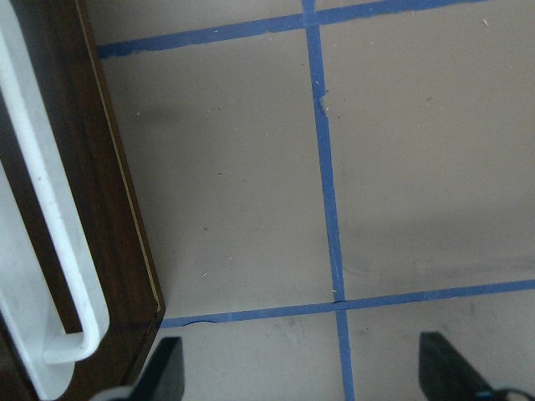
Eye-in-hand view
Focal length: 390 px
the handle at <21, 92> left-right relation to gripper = Left.
